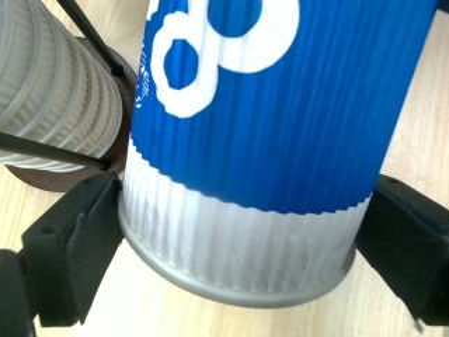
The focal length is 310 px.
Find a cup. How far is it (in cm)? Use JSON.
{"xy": [260, 141], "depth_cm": 5.3}
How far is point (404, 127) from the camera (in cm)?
20.7
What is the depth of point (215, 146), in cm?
5.5
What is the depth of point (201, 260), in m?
0.060
